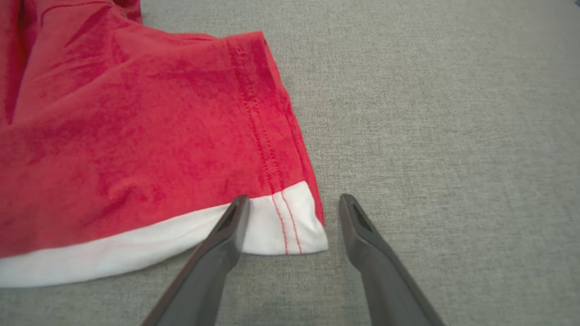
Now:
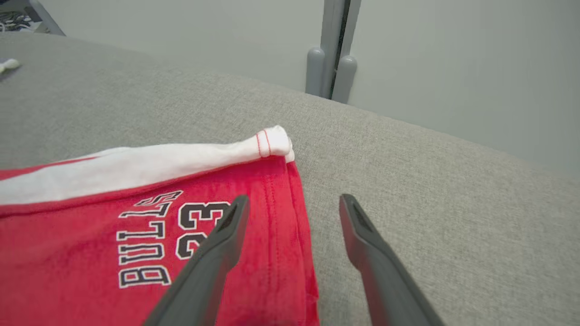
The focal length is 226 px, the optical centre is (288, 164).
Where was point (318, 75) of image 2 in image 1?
out of view
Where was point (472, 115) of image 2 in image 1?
out of view
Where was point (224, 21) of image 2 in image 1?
out of view
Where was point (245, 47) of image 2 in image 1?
out of view
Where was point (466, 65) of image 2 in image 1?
out of view
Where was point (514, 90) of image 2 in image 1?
out of view
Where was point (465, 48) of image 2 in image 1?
out of view
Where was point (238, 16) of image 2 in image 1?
out of view
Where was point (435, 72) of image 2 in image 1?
out of view
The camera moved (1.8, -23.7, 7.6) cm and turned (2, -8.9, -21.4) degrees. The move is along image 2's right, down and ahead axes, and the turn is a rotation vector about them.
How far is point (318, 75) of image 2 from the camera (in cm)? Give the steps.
Same point in image 1: out of view, so can't triangulate
Estimated depth ≈ 52.6 cm
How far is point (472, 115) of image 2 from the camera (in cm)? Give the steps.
Same point in image 1: out of view, so can't triangulate
Estimated depth ≈ 46.6 cm
